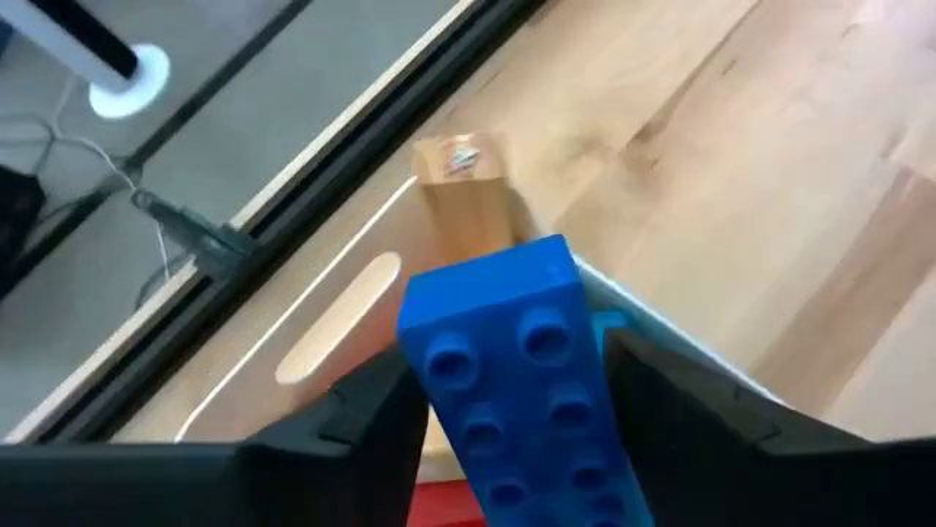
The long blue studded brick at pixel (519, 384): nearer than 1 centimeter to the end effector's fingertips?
Nope.
